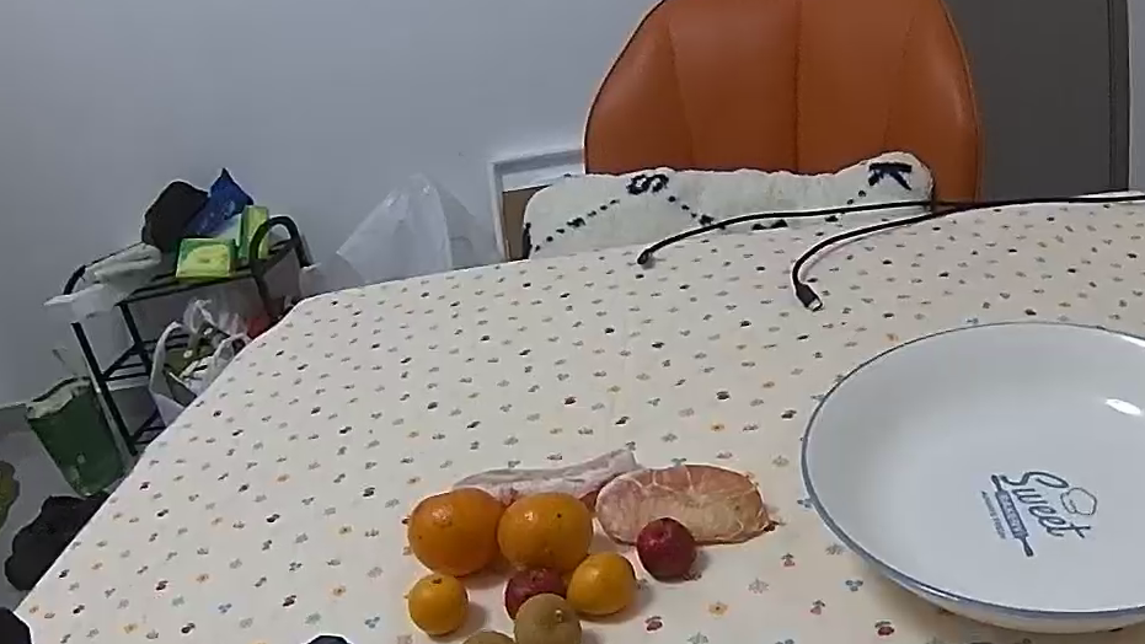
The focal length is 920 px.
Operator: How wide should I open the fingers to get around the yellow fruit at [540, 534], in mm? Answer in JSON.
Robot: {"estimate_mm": 40}
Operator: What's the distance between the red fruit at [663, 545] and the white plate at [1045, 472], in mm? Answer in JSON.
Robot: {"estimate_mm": 172}
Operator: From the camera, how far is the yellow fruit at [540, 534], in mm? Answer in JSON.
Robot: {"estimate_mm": 373}
